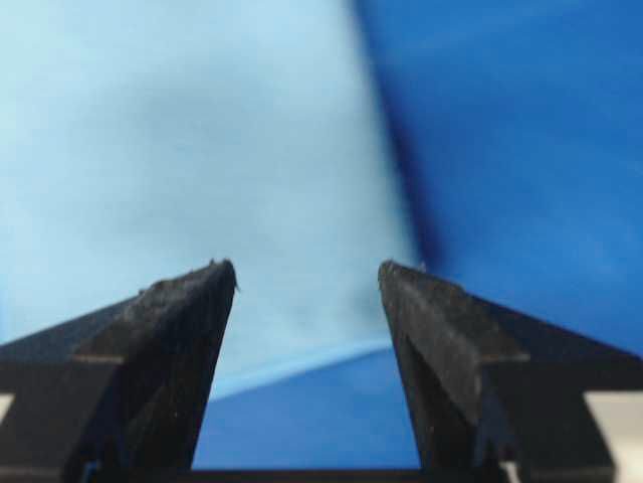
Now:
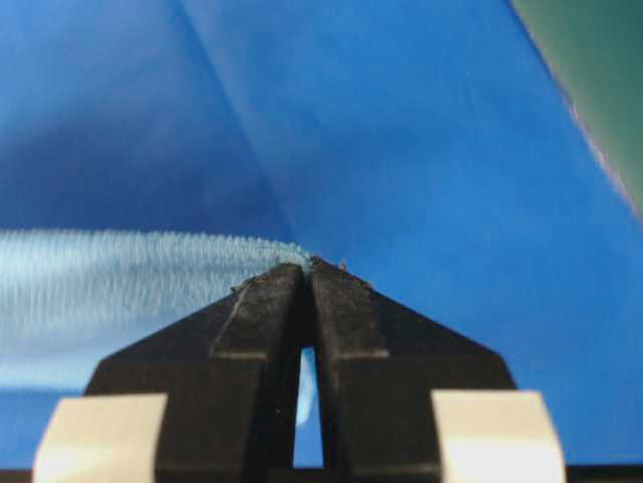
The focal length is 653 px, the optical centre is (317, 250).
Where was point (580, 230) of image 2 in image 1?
out of view
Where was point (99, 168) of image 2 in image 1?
out of view
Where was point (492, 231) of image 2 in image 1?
out of view
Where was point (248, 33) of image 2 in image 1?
out of view
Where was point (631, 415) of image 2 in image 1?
out of view
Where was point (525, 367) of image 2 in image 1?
out of view
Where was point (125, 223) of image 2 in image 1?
out of view
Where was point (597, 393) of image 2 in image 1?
out of view
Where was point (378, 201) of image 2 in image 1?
out of view
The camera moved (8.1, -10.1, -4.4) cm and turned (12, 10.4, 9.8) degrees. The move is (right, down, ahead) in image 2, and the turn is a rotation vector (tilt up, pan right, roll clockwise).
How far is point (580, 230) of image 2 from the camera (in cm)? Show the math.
In image 1: out of view, so can't triangulate
Estimated depth ≈ 33.1 cm
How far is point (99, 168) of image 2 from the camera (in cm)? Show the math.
In image 1: out of view, so can't triangulate
Estimated depth ≈ 32.1 cm
